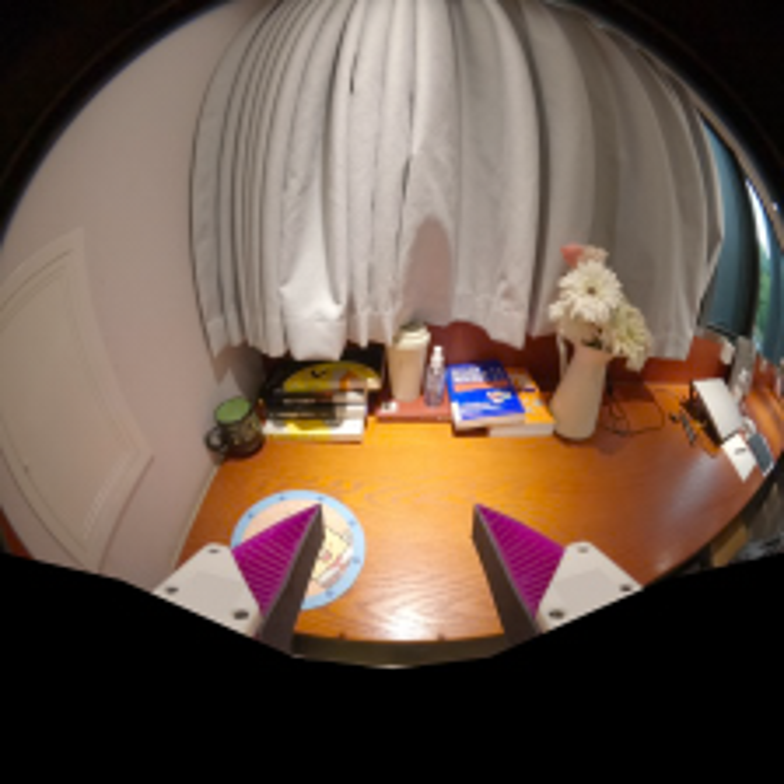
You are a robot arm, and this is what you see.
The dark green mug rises 9.9 cm from the work surface.
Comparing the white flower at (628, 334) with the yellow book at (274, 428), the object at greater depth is the yellow book.
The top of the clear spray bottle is 14.1 cm above the work surface.
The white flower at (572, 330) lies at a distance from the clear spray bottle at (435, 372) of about 27.7 cm.
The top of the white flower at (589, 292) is 35.5 cm above the work surface.
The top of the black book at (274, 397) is 7.4 cm above the work surface.
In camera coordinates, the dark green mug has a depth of 52.2 cm.
